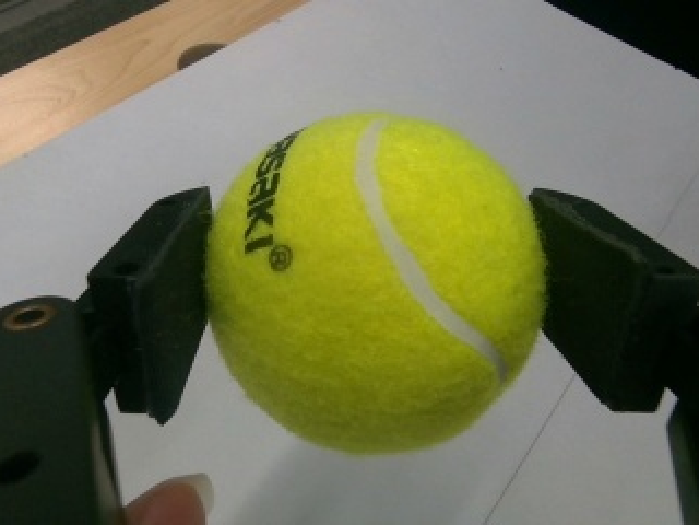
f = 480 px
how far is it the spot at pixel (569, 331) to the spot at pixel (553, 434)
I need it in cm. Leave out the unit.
14.8
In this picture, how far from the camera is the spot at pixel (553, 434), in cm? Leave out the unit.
21.5
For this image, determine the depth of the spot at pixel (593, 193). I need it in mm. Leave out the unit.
300
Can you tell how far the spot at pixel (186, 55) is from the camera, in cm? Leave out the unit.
36.6
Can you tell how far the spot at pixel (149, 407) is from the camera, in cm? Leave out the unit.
7.7
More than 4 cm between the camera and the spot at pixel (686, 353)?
Yes
